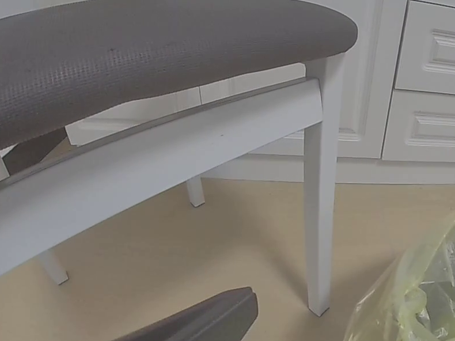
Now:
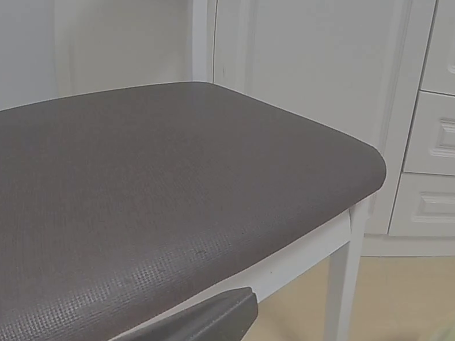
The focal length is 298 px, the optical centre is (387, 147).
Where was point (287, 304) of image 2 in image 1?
[274, 228]
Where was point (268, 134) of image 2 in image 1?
[232, 4]
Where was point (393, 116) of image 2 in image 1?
[382, 27]
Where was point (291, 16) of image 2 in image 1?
out of view
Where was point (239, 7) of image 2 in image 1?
out of view
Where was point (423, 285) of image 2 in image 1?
[418, 211]
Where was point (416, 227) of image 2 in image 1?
[411, 151]
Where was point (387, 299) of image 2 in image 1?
[381, 223]
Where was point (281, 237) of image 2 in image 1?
[219, 60]
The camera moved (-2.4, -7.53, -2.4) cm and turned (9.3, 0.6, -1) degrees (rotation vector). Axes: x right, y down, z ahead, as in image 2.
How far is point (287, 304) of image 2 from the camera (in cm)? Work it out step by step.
In image 1: (274, 228)
Lens distortion: too large to triangulate
Depth by eye ≈ 56.2 cm
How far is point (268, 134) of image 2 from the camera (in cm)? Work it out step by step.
In image 1: (232, 4)
Lens distortion: too large to triangulate
Depth by eye ≈ 26.3 cm
